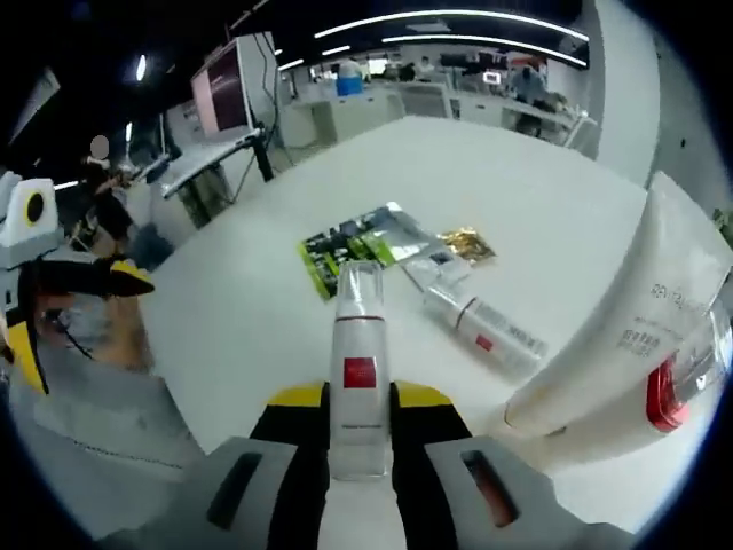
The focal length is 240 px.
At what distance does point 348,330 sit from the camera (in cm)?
12.3

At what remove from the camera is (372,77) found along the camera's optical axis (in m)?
3.61

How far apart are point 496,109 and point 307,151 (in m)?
2.49

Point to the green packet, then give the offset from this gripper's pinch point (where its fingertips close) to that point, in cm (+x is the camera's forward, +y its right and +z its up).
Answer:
(349,246), offset (17.8, -2.7, 9.3)

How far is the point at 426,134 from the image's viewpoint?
66.2 cm

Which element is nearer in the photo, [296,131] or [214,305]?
[214,305]

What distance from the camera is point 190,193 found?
129.8cm

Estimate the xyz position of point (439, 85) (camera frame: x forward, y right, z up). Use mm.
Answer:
(1270, 550, 1363)

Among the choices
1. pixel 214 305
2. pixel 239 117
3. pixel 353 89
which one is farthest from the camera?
pixel 353 89

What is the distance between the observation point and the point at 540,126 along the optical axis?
6.750 feet

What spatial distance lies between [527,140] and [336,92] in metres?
2.67

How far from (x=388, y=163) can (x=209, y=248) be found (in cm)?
41.2

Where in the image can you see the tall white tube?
[624, 343]

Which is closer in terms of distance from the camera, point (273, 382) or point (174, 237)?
point (273, 382)

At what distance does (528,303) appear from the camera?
211 millimetres

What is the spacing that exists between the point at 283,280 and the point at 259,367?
0.11m

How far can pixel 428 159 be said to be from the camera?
496mm

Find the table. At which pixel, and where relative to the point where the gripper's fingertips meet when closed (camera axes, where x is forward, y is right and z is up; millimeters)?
(229,332), offset (114, -161, -9)

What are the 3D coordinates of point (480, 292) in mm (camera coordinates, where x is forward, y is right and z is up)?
(231, 123, -17)

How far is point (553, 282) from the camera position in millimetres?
221

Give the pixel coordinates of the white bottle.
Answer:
[493,336]

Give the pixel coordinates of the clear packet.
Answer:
(433, 269)
